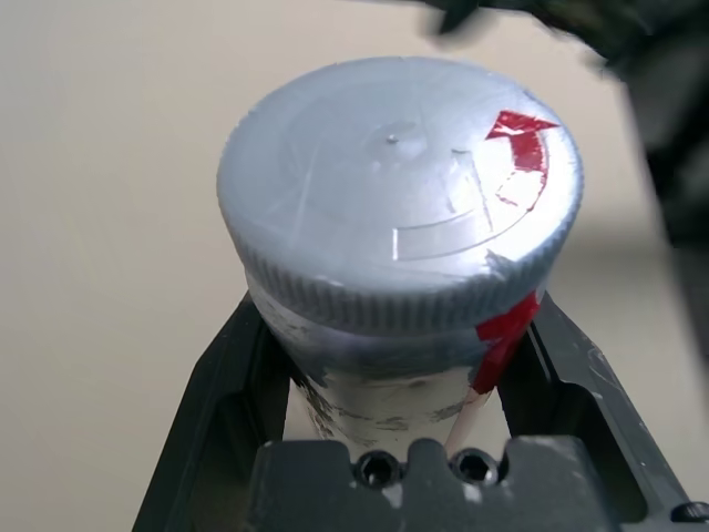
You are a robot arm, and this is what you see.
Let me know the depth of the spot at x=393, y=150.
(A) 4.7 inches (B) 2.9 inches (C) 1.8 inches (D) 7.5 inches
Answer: B
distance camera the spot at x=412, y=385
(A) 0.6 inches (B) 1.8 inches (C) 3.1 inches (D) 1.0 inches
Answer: C
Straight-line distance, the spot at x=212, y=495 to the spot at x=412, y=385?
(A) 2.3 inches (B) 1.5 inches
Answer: B
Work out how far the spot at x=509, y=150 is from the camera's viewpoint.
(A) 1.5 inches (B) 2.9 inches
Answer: B
